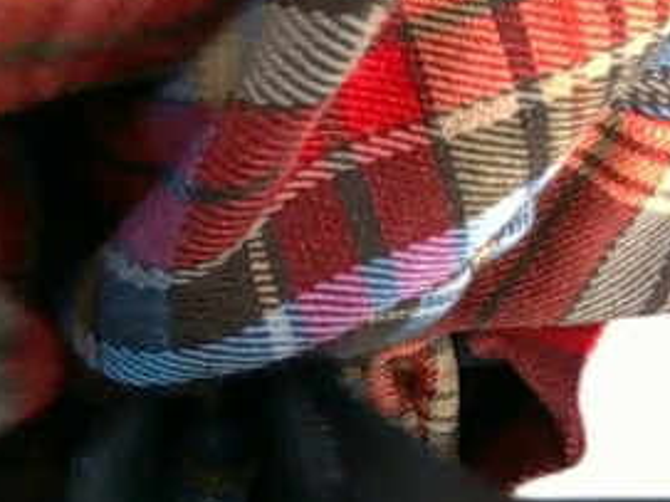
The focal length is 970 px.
Which is at less depth: the point at (443, 335) or the point at (137, 28)?
The point at (137, 28) is closer to the camera.

Give the depth of the plaid shirt at (545, 102) relative to the camera. Give it in m.
Roughly 0.091m from the viewpoint.

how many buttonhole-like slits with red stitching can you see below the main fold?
I can see one.

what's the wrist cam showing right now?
A close-up of bunched plaid fabric in red, blue, purple and tan, with dark shadow underneath and a bright white patch at the lower right.

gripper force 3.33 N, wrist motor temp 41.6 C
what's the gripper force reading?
3.33 N

Compute the depth of the point at (646, 92) in camera coordinates. Give it in m.
0.110m or so.

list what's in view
Folded multicolor plaid fabric, a small opening with reddish edging, dark shadowed areas and a bright white background patch.

